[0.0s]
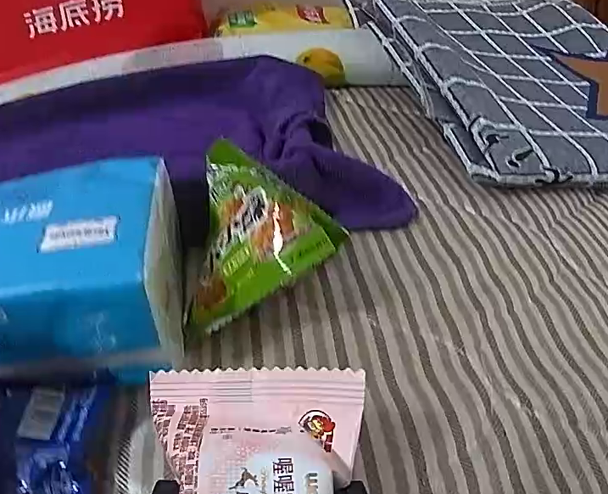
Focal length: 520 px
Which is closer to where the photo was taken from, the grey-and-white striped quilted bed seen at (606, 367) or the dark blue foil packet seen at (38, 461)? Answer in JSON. {"answer": "dark blue foil packet"}
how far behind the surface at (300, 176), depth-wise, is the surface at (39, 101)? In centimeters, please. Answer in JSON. {"answer_cm": 13.8}
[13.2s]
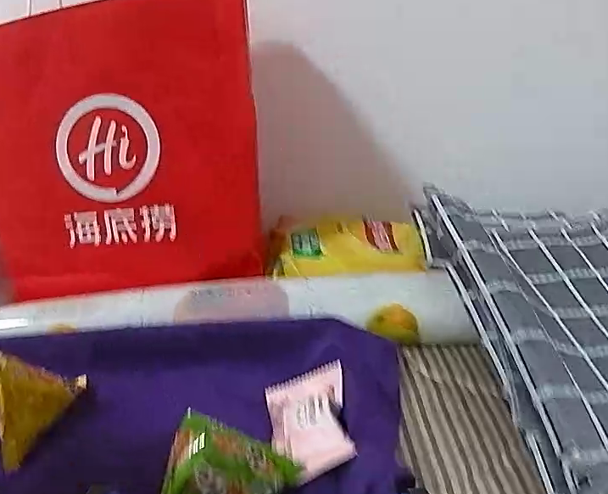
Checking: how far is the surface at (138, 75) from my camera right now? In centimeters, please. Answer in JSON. {"answer_cm": 35.4}
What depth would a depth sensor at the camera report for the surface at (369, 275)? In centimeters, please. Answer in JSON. {"answer_cm": 40.5}
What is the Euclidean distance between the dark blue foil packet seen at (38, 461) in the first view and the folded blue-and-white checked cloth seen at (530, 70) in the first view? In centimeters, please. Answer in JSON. {"answer_cm": 43.6}
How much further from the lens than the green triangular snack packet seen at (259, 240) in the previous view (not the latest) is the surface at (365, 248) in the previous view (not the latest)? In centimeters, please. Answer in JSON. {"answer_cm": 6.7}
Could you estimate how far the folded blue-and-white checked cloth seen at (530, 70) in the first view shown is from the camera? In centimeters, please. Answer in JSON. {"answer_cm": 39.7}
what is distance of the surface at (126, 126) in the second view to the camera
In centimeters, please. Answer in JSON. {"answer_cm": 36.8}
